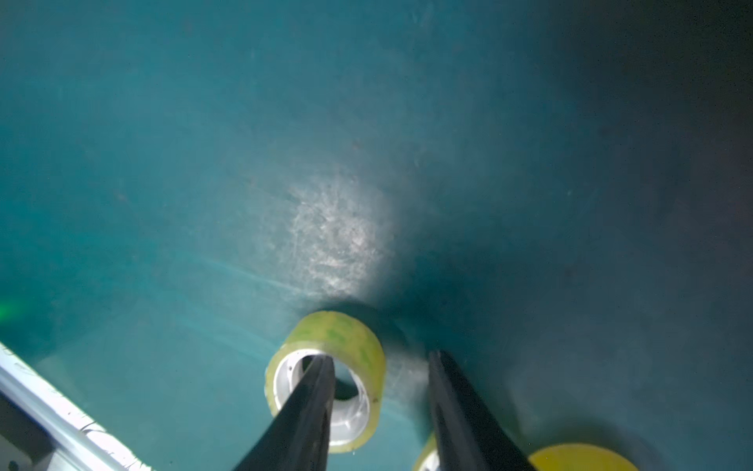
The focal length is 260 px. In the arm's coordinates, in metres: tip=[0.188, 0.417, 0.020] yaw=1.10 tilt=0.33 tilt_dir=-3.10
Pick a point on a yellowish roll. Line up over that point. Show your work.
Yellowish roll: pixel (328, 332)
Going straight down, the gripper lands at: (376, 378)
Gap right in the picture ≈ -0.017 m
Gap up in the picture ≈ 0.017 m
Picture right, in the arm's axes = (cos(yaw), sin(yaw)) = (cos(1.10), sin(1.10)) = (0.454, 0.891)
Picture up, in the arm's axes = (-sin(yaw), cos(yaw)) = (-0.891, 0.454)
Move = gap right * picture right + gap up * picture up = -0.017 * (0.454, 0.891) + 0.017 * (-0.891, 0.454) = (-0.023, -0.007) m
New position = tip + move = (0.188, 0.417) + (-0.023, -0.007) = (0.165, 0.410) m
Length of the move = sqrt((-0.023)^2 + (-0.007)^2) = 0.024 m
Lined up to begin with (within 0.02 m)? 0.024 >= 0.02, so no
